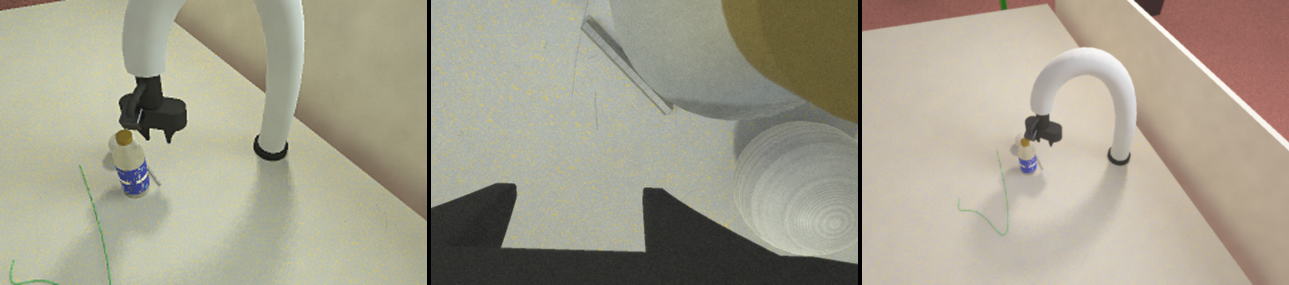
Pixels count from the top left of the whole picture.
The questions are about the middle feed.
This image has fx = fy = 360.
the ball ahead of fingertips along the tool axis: 3.1 cm
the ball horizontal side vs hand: right
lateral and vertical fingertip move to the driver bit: 1.7 cm to the right; 2.5 cm up
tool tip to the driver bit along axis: 9.1 cm
